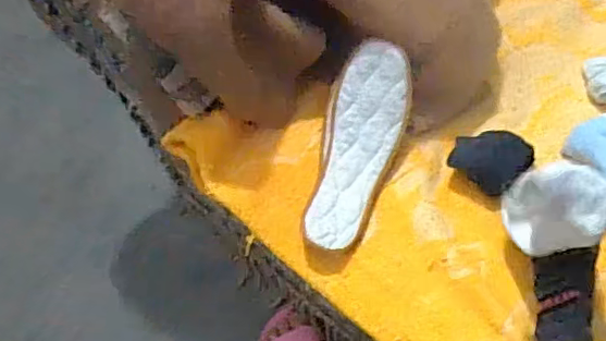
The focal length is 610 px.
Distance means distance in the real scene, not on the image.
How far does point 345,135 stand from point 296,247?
0.12 meters

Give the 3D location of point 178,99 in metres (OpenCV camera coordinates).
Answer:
(-0.116, -0.067, 0.588)

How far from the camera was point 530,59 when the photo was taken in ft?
2.15

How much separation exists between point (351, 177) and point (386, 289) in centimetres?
11.0

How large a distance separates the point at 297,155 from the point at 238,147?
5.6 centimetres

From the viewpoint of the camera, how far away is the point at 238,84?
0.58 metres

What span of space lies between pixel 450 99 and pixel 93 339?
0.77 metres

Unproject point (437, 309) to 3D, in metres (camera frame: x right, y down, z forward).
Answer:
(0.116, 0.119, 0.521)

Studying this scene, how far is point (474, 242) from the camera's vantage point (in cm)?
54.9

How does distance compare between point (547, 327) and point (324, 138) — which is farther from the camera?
point (324, 138)

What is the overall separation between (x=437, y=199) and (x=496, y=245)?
0.07 meters

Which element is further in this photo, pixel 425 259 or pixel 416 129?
pixel 416 129

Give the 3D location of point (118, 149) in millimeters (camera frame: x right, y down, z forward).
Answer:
(-348, -40, 1199)

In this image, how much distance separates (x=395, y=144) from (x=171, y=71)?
0.22 metres

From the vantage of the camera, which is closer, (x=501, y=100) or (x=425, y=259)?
(x=425, y=259)

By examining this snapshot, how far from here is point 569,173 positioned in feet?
1.23

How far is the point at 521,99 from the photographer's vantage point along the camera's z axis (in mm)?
624

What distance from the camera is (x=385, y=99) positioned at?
0.57 metres

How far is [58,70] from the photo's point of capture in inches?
43.90

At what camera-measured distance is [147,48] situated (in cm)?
55.4

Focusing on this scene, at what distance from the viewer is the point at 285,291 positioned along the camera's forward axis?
89.7 cm

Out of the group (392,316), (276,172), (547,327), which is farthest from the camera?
(276,172)

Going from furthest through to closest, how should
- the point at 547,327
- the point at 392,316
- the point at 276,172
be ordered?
the point at 276,172 > the point at 392,316 > the point at 547,327
